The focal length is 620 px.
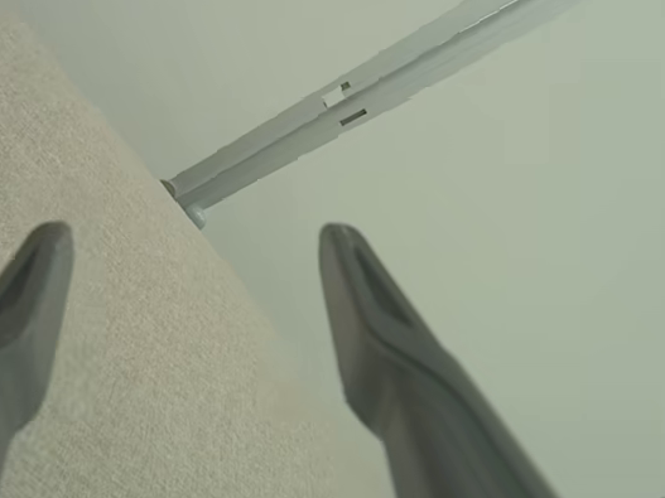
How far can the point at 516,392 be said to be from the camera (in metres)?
1.000

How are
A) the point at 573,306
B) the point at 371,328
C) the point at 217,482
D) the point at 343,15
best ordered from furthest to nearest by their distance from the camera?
the point at 573,306 > the point at 343,15 > the point at 217,482 > the point at 371,328

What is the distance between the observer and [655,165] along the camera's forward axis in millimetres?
801

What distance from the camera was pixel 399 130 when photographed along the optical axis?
29.49 inches

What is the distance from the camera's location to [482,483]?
0.073 meters

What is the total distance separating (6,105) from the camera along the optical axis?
28.9 cm

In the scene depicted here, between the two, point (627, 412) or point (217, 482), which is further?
point (627, 412)

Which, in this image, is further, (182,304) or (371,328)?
(182,304)

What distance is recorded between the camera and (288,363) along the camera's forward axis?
0.495 m

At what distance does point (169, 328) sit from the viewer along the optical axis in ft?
1.123

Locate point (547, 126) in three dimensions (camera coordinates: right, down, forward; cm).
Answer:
(23.4, -13.9, 76.2)

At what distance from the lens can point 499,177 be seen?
79.5cm

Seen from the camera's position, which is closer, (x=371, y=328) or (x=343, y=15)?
(x=371, y=328)

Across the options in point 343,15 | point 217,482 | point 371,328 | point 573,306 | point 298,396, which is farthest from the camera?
point 573,306

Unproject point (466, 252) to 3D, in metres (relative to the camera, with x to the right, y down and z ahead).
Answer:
(0.164, 0.003, 0.851)

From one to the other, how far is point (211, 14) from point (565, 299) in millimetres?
591

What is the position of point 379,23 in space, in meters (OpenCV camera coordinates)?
(0.049, -0.238, 0.667)

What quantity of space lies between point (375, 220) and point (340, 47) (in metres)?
0.232

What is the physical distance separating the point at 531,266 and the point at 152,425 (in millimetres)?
674

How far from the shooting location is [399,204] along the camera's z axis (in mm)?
805

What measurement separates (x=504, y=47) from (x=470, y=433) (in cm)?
69.3

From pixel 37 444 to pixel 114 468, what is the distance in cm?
4.3

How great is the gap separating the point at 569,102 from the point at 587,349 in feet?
1.233
